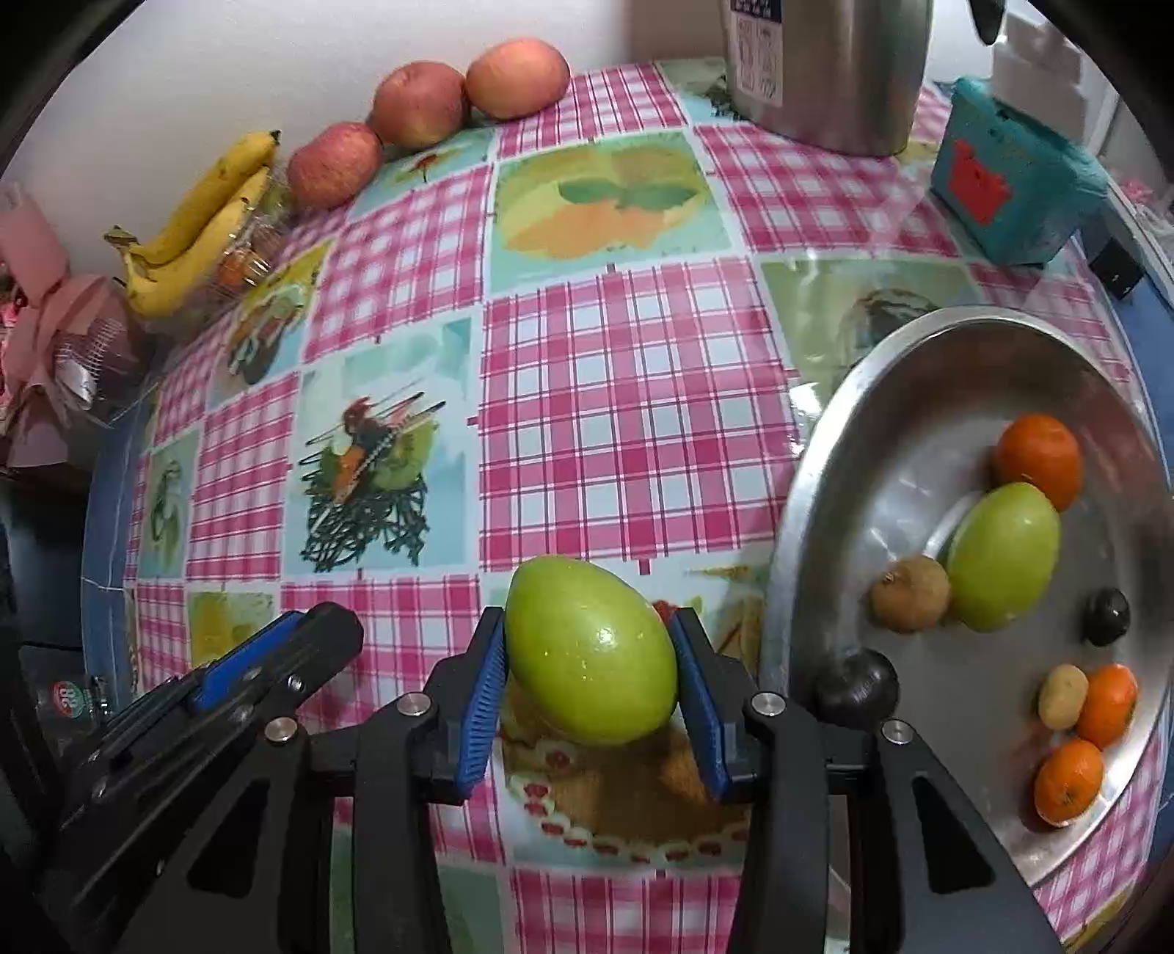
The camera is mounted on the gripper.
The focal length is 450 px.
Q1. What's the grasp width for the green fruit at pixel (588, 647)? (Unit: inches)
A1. I'd put it at 1.5 inches.

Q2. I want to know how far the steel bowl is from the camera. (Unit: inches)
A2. 5.3 inches, roughly.

